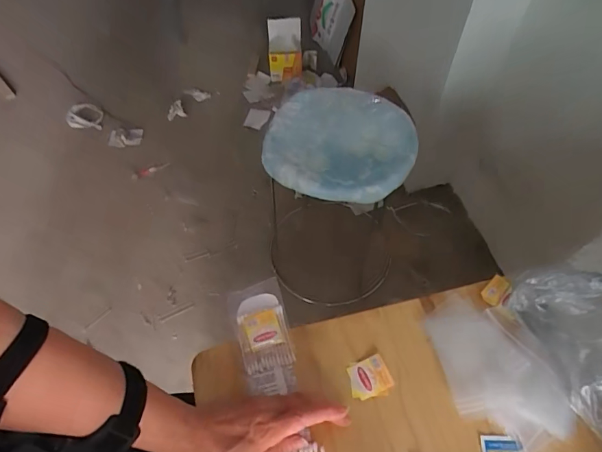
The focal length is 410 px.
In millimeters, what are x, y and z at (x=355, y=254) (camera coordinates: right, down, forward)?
(166, 88, 1227)

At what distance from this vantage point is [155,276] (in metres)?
1.097

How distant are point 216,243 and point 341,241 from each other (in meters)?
0.367

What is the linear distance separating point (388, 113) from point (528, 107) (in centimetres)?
47.2

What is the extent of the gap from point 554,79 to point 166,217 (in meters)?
1.080

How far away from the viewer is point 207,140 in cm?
149.1

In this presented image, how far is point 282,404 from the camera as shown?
40.0 centimetres

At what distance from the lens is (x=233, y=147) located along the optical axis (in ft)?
4.793

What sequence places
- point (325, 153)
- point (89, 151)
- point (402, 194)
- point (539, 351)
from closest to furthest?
point (539, 351) → point (325, 153) → point (402, 194) → point (89, 151)

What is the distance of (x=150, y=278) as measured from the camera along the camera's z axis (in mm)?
1097

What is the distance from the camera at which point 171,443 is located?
0.363 metres

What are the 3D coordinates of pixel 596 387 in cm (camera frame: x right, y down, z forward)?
(29.4, 16.0, 39.0)

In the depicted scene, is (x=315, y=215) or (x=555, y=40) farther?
(x=315, y=215)

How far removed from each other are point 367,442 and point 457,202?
879 mm

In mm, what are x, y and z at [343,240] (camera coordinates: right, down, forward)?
(129, 44, 1218)

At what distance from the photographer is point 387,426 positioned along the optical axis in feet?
1.392

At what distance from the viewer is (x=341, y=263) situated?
1.246m

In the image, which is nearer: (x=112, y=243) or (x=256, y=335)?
(x=256, y=335)

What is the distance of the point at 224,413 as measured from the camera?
396 millimetres

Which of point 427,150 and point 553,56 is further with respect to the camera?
point 427,150

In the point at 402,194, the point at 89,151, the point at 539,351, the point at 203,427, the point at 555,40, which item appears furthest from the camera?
the point at 89,151

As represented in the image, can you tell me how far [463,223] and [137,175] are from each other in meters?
0.990

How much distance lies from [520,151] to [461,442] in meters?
0.912
